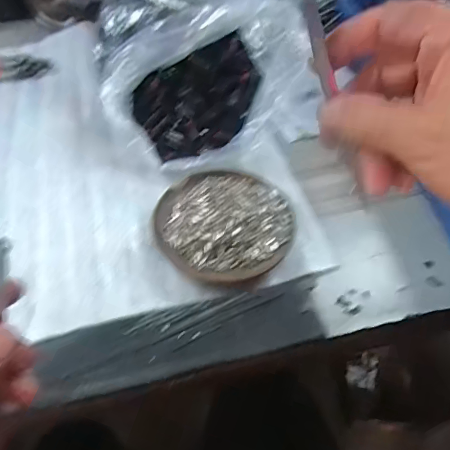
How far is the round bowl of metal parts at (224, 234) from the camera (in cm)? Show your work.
Endpoints: (152, 224), (296, 224)
True size ≈ 12.0 cm
Size in pixels = 296 − 152 = 144 px
Focal length ≈ 420 px
Depth = focal length × true size ÷ size in pixels = 420 × 12.0 ÷ 144 = 35.0 cm
